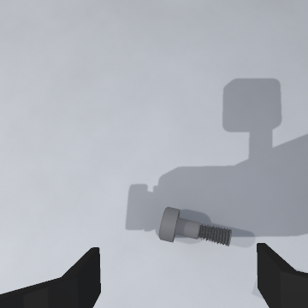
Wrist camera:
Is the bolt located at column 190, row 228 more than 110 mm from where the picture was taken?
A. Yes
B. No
A. Yes
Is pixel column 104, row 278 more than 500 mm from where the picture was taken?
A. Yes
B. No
B. No
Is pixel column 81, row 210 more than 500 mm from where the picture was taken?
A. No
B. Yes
A. No
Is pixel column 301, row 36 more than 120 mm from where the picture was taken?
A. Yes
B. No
A. Yes
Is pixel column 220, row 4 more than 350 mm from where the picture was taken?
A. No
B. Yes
A. No
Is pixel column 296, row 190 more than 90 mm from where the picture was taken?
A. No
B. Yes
B. Yes
